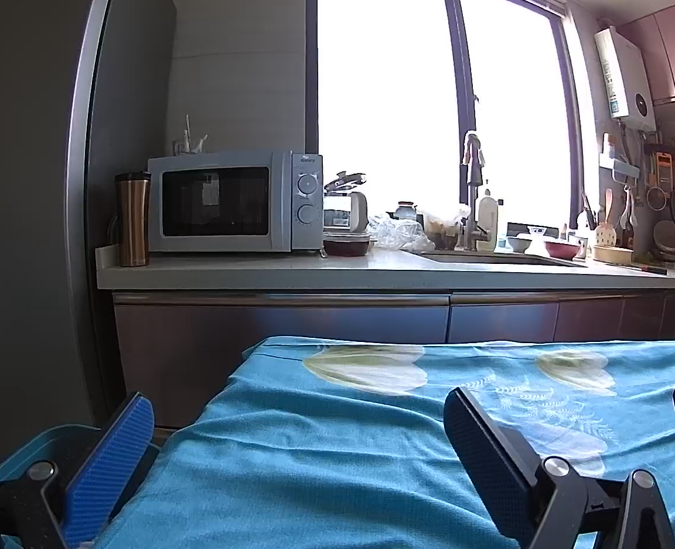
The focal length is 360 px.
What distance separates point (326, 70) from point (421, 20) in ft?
1.782

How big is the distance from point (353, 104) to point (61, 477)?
1471 millimetres

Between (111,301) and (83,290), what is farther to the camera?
(111,301)

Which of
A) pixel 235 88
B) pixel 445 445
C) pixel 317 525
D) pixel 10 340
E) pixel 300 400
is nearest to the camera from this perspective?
pixel 317 525

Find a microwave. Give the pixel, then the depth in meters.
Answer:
[235, 203], 0.836 meters

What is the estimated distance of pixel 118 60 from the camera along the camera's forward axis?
64.1 centimetres

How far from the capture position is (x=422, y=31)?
1.320 m

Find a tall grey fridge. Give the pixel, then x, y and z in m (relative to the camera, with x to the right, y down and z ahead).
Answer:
[1, 206], at (-0.665, -0.151, 0.479)

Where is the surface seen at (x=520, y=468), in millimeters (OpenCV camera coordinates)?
(46, 46, 70)

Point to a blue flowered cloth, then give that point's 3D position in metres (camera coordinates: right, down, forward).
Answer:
(353,475), at (0.015, 0.148, 0.238)

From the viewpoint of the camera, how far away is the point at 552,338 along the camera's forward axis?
0.824 meters

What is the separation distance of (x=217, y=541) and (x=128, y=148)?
36.08 inches

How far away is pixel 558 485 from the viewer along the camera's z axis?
2.34 inches

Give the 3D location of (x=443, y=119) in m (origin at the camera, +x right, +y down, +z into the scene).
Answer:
(0.464, -0.654, 1.397)

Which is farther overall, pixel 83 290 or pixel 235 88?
pixel 235 88

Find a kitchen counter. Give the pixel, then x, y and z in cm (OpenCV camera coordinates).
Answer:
(382, 270), at (9.0, -0.8, 72.6)

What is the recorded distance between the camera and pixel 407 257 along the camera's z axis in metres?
0.951

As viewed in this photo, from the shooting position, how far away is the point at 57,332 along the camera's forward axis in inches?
21.30

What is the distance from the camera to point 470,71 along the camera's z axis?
54.15 inches

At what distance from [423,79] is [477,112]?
290 millimetres

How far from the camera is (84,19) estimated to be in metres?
0.455

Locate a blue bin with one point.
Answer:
(60, 443)

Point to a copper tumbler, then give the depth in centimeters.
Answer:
[133, 220], 66.7 centimeters
